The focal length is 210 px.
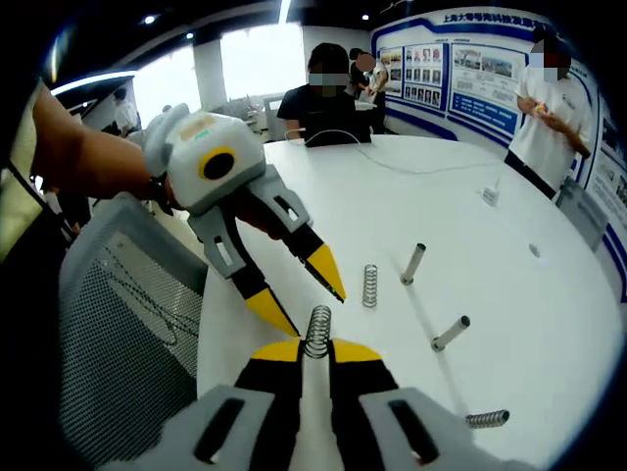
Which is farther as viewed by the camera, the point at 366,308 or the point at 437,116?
the point at 437,116

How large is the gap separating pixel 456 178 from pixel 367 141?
32.8 cm

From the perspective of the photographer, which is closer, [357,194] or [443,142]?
[357,194]

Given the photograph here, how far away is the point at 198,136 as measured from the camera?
9.9cm

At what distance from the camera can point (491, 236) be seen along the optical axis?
0.927 feet

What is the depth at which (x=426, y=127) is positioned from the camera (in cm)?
257.7

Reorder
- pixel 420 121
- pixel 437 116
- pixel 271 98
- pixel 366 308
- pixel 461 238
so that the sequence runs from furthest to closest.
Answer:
pixel 420 121
pixel 437 116
pixel 271 98
pixel 461 238
pixel 366 308

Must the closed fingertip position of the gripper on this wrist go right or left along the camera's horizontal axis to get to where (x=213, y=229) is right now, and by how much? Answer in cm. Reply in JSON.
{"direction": "left", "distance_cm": 8.7}

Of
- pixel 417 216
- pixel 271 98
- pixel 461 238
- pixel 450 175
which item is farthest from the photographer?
pixel 271 98

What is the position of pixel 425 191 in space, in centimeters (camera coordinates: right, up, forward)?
(23.4, 10.9, 39.2)

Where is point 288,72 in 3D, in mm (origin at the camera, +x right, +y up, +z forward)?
(-599, 3572, 3213)

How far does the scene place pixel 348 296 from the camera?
0.226 meters

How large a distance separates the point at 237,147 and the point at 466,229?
0.371 metres

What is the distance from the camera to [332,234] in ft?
0.998

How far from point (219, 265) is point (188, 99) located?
16.349 ft

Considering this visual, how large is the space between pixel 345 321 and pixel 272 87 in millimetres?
4724

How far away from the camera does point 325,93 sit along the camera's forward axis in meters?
0.756

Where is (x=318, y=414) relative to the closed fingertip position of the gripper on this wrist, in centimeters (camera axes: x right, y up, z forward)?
(-0.2, -8.8, 0.9)

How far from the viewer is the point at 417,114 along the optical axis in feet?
8.729

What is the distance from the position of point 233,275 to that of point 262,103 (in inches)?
184.81

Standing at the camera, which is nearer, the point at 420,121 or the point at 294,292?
the point at 294,292

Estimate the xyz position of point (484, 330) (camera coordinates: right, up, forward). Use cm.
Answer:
(20.0, -10.5, 16.9)

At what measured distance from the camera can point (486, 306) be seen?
0.191m

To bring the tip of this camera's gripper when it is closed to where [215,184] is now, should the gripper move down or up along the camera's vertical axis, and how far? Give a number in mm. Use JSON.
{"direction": "up", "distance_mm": 103}

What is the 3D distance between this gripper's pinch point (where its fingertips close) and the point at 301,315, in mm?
90

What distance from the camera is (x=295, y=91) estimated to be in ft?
2.718

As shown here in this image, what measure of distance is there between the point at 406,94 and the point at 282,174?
372.7 centimetres
